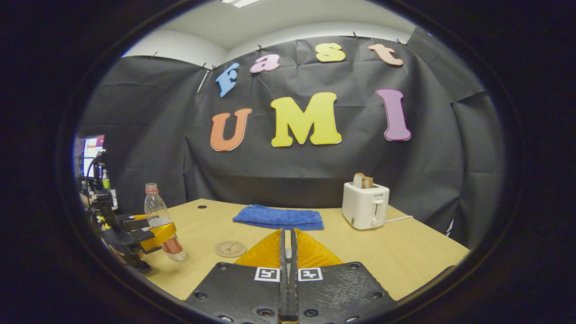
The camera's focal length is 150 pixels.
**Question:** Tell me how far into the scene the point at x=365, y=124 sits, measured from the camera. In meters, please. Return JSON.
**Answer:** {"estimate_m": 0.581}

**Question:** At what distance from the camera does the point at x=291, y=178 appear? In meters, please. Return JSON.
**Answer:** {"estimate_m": 0.691}

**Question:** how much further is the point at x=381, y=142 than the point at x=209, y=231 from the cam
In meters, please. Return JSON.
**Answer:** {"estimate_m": 0.128}

